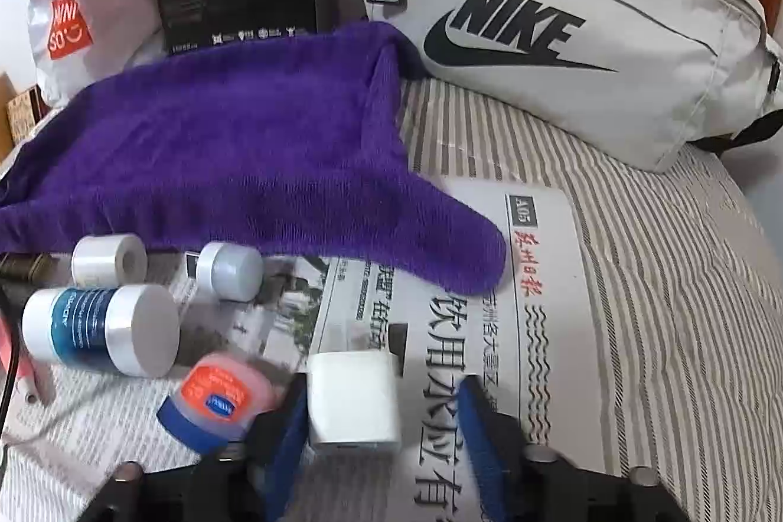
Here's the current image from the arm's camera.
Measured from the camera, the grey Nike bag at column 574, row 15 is 0.165 metres away.
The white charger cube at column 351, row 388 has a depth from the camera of 0.104 metres.
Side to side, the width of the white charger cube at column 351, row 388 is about 0.026 metres.
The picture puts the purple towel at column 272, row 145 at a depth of 0.202 metres.
